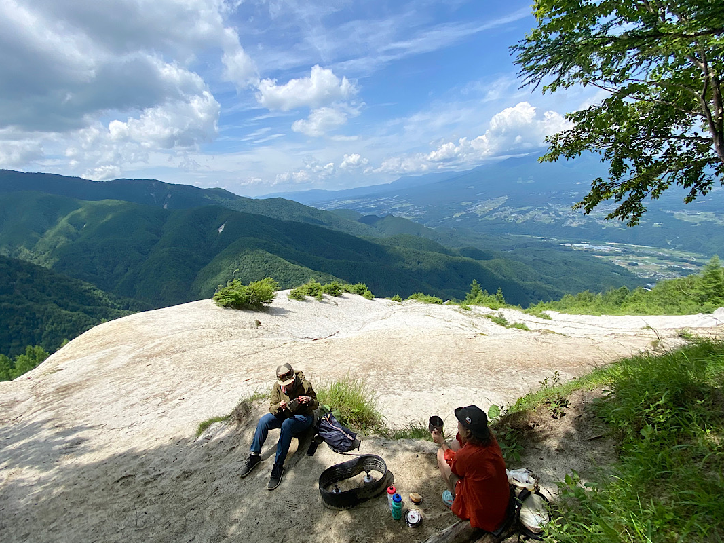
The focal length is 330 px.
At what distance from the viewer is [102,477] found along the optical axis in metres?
5.80

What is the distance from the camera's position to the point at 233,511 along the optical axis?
458 cm

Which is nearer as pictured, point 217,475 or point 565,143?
point 217,475

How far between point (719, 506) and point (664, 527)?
48 centimetres

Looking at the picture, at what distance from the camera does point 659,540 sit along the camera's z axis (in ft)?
9.12

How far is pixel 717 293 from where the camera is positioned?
93.4ft

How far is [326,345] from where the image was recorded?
1398cm

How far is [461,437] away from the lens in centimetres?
393

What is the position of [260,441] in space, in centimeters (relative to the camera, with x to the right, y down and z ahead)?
(-170, 282, 541)

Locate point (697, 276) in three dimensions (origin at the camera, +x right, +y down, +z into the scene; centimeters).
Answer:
(3434, 59, 3581)

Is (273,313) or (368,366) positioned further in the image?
(273,313)

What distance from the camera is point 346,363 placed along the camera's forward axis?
11.4m

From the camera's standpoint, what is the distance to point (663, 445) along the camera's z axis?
12.5 ft

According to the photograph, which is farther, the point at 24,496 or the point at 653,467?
the point at 24,496

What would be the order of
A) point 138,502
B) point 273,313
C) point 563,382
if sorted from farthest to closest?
point 273,313 → point 563,382 → point 138,502

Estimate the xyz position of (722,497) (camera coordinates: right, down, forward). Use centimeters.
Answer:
(301, 190, 292)

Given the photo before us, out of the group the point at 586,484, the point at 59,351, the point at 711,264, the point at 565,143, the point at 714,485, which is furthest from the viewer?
the point at 711,264

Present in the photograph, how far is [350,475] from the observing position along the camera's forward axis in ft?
15.9

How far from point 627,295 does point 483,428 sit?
52.3m

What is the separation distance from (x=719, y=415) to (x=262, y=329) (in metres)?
17.8

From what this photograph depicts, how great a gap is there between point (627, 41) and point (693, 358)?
513cm

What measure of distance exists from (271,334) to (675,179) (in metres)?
16.9

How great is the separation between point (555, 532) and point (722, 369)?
3.38m
